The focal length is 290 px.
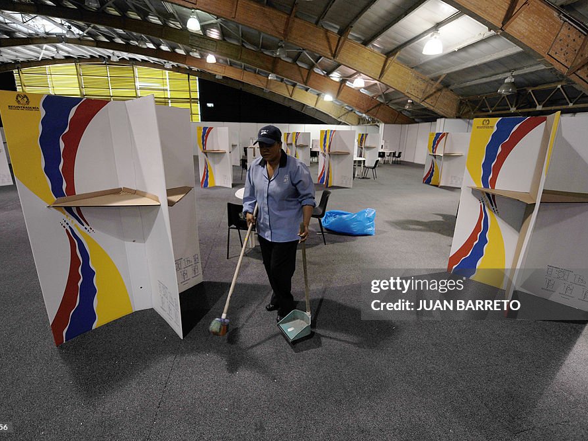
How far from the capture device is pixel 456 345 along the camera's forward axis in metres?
2.28

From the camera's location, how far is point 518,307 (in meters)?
2.78

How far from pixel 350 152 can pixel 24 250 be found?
754 cm

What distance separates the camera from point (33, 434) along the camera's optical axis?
61.4 inches

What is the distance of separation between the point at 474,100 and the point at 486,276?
11224mm

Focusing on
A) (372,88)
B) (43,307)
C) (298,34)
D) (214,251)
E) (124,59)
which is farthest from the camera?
(124,59)

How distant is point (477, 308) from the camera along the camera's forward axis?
279 centimetres

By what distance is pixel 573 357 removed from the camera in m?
2.17

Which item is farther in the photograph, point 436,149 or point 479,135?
point 436,149

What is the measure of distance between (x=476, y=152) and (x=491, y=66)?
24.2 ft

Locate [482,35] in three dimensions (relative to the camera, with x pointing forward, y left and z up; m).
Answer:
(6.64, -4.34, 4.26)

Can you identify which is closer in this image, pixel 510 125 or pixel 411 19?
pixel 510 125

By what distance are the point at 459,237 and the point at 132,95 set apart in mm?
19680

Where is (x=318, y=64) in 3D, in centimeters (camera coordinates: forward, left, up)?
(1150, -98, 621)

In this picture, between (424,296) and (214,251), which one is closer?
(424,296)

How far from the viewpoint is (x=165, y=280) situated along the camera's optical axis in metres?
2.31

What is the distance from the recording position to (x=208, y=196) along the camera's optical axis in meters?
7.60

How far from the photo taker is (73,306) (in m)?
2.22

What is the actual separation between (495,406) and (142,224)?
2.76 metres

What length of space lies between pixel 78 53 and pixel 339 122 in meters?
15.6

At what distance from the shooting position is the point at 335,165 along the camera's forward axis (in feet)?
30.1

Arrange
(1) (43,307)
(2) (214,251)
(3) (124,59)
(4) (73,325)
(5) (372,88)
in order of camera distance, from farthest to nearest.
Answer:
1. (3) (124,59)
2. (5) (372,88)
3. (2) (214,251)
4. (1) (43,307)
5. (4) (73,325)

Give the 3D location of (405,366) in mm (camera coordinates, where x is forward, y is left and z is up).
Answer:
(2060, -794, -1044)
